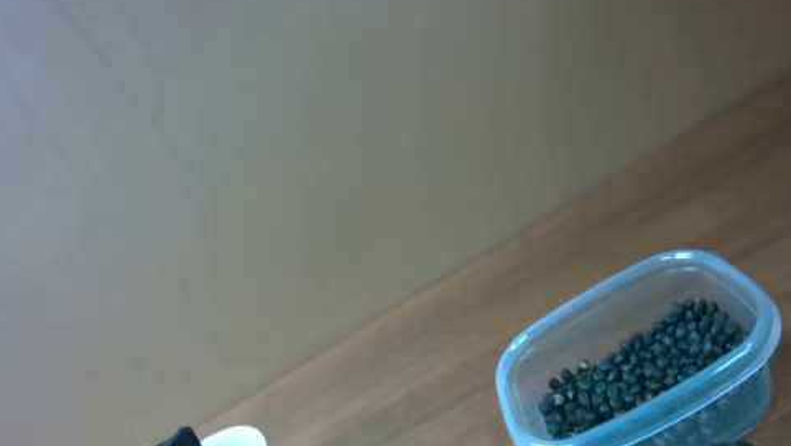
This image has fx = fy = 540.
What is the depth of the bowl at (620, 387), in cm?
28.2
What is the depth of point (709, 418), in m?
0.286
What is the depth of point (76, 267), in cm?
61.1
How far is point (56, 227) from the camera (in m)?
0.588
